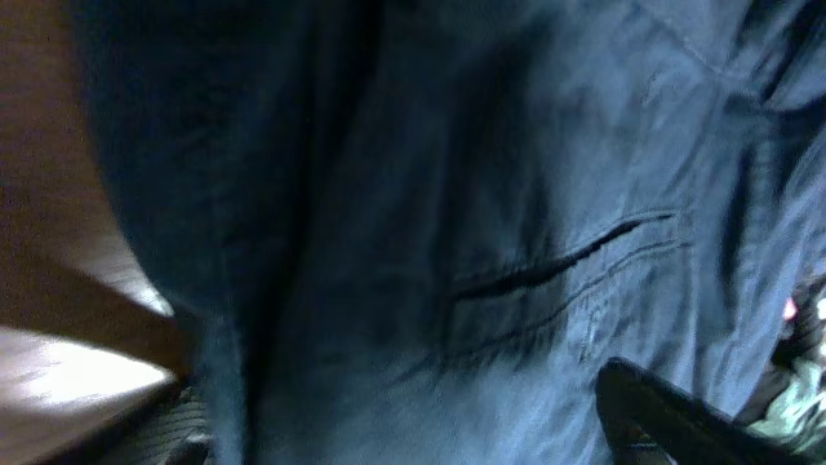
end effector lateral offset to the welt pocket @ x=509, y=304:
Right: 1.3 inches.
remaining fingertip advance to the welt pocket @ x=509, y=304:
2.0 inches.
